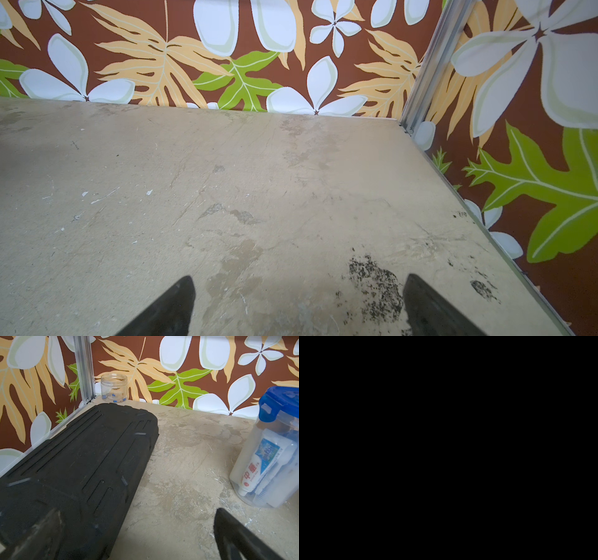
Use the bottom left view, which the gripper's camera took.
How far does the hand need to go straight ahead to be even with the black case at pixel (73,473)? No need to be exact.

7 centimeters

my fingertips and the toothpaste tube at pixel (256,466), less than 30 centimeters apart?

Yes

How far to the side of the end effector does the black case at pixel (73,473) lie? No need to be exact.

Left by 7 centimeters

